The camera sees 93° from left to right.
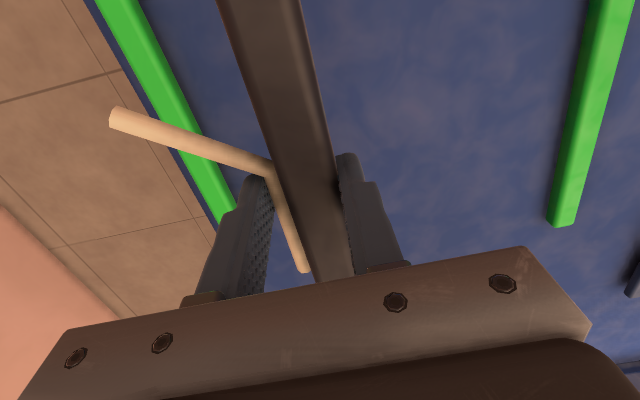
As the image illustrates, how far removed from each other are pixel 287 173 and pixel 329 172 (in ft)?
0.06

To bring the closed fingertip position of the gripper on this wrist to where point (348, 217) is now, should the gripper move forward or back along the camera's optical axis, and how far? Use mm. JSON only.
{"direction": "back", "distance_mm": 47}

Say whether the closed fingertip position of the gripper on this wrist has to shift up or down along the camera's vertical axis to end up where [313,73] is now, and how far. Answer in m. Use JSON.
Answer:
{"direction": "up", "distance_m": 0.035}

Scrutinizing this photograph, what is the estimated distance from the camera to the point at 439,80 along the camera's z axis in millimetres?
295

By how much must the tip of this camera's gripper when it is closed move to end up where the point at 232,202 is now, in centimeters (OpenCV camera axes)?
(-9.3, 1.3, 19.8)

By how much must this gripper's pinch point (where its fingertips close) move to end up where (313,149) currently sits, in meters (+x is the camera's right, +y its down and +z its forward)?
(0.005, -0.010, -0.033)

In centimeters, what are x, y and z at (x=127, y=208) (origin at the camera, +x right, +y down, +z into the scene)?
(-79.3, 3.5, 125.9)

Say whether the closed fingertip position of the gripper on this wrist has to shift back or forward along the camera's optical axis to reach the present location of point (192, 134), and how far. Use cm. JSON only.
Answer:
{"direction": "back", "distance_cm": 2.2}

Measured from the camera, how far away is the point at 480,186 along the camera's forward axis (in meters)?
0.37

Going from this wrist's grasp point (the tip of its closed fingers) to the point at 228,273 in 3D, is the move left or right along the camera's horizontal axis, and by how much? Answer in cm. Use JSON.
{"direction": "left", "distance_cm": 2.1}

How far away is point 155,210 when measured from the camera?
1.27 m

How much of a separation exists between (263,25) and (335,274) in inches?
4.67

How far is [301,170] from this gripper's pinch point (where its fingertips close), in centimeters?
2.8

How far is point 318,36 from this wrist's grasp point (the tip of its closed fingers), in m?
0.18

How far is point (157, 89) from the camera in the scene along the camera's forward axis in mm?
269

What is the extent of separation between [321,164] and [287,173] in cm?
1.5

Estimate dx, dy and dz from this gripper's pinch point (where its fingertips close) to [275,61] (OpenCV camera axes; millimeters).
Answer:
(-7, -36, -52)

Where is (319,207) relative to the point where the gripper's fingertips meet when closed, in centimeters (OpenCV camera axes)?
(0.8, 1.3, -1.7)

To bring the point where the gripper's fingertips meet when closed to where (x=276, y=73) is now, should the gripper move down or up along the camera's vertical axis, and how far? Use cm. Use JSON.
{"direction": "up", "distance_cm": 3.3}

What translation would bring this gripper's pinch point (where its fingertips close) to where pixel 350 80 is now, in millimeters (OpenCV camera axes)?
(37, -104, 138)
